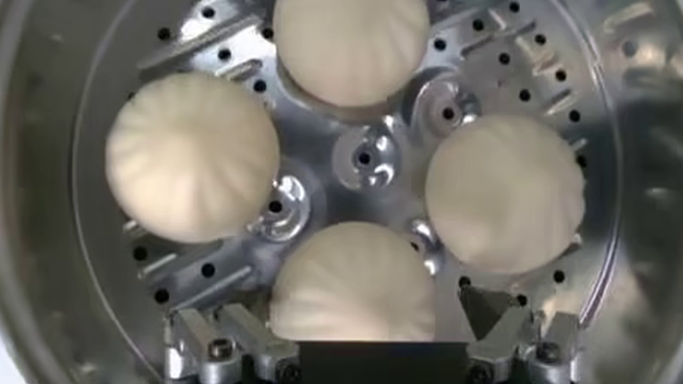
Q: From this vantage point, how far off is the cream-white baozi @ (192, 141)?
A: The cream-white baozi @ (192, 141) sits about 203 mm away.
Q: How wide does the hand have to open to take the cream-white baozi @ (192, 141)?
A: Probably around 74 mm.
